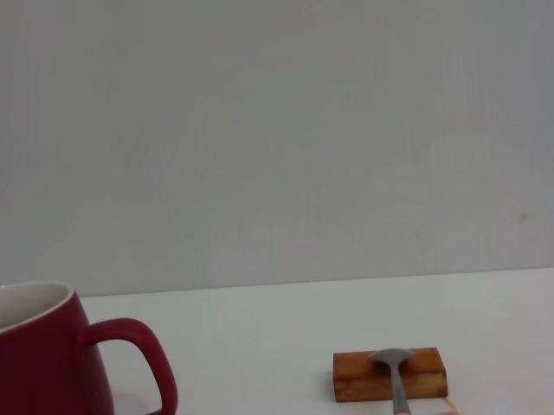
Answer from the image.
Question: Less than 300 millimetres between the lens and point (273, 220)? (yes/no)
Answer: No.

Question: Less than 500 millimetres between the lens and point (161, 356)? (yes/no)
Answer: Yes.

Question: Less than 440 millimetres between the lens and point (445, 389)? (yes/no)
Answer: Yes.

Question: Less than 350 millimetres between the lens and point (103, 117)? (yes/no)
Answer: No.

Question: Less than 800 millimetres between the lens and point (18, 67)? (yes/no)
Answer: Yes.

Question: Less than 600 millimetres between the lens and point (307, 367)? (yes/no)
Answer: Yes.

